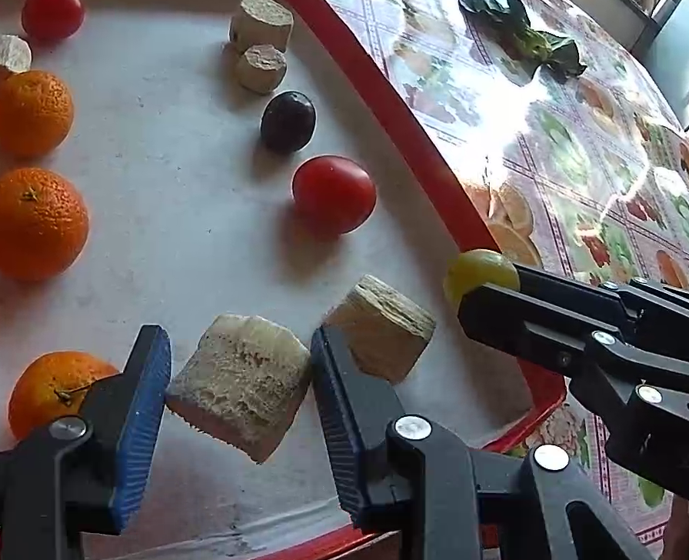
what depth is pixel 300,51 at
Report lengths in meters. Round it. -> ~0.26 meters.
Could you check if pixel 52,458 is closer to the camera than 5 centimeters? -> No.
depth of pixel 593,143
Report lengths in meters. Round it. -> ~0.42 meters.
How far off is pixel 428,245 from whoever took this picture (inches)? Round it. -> ~9 inches.
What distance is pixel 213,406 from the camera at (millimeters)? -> ~100 millimeters.
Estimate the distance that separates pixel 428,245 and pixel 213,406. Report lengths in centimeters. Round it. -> ~14 centimeters.
